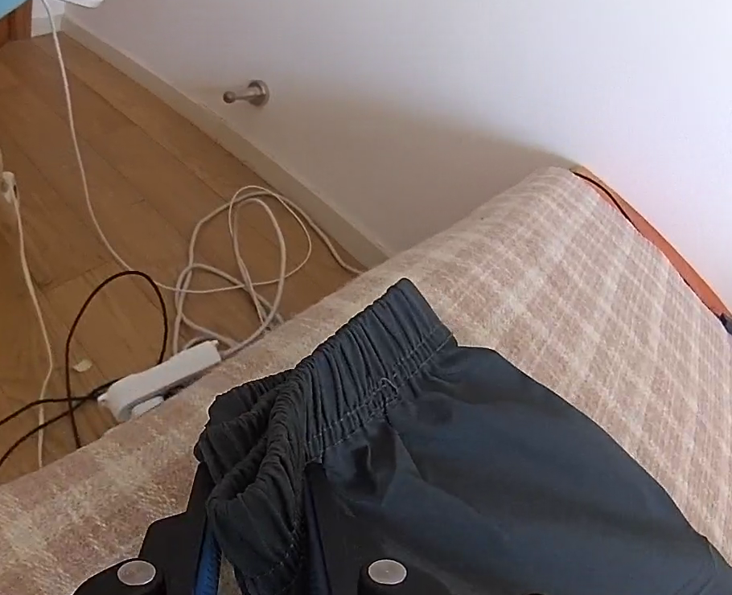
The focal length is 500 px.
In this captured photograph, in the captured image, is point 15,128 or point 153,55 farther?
point 153,55

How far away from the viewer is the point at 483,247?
286mm

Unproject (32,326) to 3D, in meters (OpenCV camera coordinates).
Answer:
(-0.385, 0.027, 0.484)

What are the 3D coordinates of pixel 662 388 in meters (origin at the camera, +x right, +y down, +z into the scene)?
(0.193, 0.051, 0.274)

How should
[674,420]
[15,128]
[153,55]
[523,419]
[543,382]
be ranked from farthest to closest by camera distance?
[153,55] → [15,128] → [674,420] → [543,382] → [523,419]

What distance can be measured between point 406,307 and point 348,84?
23.30 inches

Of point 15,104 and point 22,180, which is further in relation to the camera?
point 15,104

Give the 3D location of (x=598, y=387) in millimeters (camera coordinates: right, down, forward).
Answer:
(125, 44, 241)

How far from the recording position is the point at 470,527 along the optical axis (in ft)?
0.45

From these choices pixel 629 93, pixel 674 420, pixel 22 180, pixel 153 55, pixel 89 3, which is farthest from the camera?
pixel 153 55

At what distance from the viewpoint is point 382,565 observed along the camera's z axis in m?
0.08

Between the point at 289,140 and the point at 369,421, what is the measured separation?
710mm

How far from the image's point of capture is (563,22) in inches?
18.82

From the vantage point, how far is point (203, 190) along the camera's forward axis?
0.76 m

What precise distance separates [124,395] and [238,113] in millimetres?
573

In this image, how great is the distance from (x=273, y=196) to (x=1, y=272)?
452 mm

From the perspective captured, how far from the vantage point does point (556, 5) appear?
1.549ft

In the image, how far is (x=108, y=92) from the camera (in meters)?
0.86

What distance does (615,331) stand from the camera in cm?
28.9

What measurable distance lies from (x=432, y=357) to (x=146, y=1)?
3.258 ft

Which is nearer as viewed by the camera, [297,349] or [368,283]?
[297,349]

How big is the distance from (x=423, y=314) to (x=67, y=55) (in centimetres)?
116.3

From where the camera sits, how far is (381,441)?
151 mm
